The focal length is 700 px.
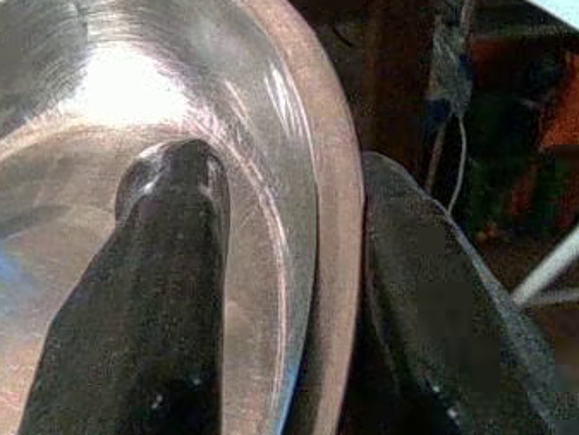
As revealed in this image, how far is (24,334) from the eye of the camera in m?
0.151

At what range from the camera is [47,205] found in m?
0.167

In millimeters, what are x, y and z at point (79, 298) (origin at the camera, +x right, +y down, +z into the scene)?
(-21, 8, 69)

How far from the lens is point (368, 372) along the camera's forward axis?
0.238 feet

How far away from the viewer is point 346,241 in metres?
0.078

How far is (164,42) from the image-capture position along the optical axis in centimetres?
14.6

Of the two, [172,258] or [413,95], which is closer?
[172,258]

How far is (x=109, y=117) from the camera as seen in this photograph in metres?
0.165

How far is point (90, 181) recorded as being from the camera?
0.537ft

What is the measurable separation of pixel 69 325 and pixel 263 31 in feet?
0.204

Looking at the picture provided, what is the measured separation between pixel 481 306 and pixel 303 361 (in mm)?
18

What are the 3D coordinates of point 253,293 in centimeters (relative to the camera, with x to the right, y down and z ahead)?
(-0.6, 1.3, 12.1)

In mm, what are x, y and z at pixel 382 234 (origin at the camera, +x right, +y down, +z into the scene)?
(10, 2, 79)

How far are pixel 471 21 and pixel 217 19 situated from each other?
3.309 ft

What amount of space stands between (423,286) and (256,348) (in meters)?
0.050

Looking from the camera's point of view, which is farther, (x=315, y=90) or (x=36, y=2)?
(x=36, y=2)

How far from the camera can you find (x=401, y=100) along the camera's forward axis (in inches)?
29.02

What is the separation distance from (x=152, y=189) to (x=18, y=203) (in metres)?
0.102

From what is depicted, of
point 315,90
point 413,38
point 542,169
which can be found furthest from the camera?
point 542,169

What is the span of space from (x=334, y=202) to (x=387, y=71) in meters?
0.653

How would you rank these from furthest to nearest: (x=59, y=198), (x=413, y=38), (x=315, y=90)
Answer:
(x=413, y=38) → (x=59, y=198) → (x=315, y=90)

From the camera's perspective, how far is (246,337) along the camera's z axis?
0.118 meters

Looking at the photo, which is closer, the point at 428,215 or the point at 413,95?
the point at 428,215
